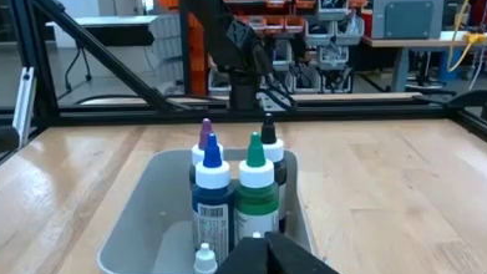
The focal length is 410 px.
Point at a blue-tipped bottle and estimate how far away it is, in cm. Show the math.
Pixel: (213, 188)
Edge pixels: (192, 198), (233, 198)
Size in pixels = 233 - 192 = 41 px
Physical size ≈ 3.3 cm
Distance from the camera = focal length * physical size / size in pixels = 410 * 3.3 / 41 = 33.0 cm
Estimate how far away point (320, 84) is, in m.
2.25
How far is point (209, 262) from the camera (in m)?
0.30
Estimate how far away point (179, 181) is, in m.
0.40
